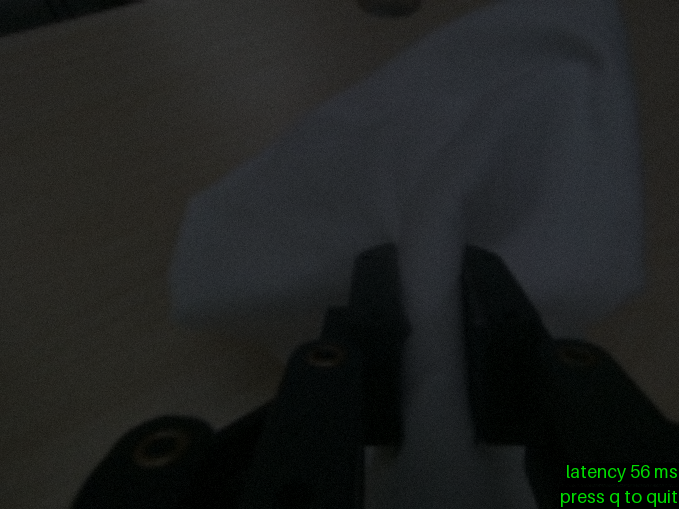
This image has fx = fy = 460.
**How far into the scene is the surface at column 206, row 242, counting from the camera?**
0.15 metres

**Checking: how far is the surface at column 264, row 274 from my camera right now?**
0.13 metres

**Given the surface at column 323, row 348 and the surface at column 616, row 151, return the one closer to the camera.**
the surface at column 323, row 348

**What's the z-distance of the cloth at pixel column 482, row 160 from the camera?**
0.11 metres

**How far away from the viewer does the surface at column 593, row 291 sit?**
0.12 metres

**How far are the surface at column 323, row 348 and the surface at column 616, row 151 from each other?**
0.10 metres

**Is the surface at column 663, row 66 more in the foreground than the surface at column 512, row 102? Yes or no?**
no

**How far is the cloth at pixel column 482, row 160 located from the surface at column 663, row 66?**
0.28 metres

